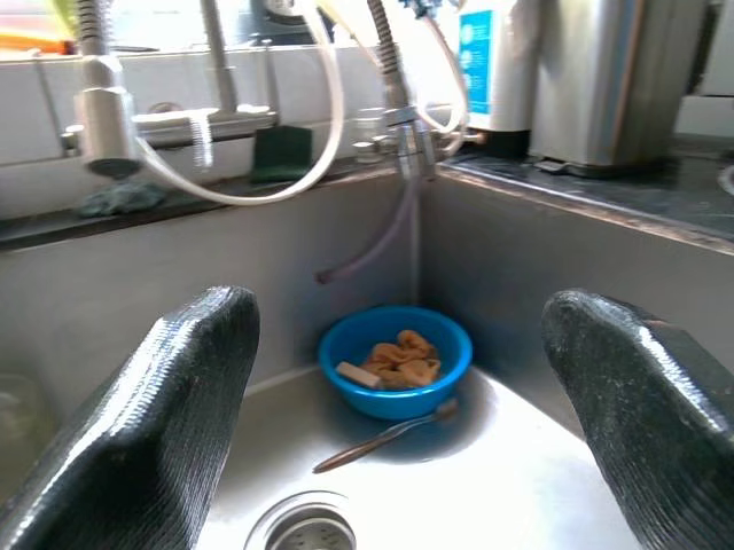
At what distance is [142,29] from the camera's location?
420 mm

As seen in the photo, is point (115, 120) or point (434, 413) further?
point (434, 413)

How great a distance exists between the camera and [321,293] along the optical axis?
537 millimetres

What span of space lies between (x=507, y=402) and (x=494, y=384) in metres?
0.026

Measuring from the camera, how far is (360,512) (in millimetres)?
396

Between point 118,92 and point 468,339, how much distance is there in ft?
1.346

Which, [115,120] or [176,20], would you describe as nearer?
[115,120]

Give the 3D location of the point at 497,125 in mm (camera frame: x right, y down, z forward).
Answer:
(139, -165, 504)

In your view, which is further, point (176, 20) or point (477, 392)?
point (477, 392)

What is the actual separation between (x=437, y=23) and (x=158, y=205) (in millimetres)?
291

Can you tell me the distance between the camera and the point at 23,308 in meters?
0.379

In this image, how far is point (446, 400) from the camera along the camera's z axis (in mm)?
492

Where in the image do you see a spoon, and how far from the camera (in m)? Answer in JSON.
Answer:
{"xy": [383, 435], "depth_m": 0.464}

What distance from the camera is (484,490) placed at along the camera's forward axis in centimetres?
40.4

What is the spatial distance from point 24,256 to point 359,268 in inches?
12.86

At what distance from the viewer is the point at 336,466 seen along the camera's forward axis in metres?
0.439

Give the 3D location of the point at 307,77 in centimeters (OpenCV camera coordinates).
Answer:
(-7.0, -21.5, 49.4)

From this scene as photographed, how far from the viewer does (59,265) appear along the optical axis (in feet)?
1.253
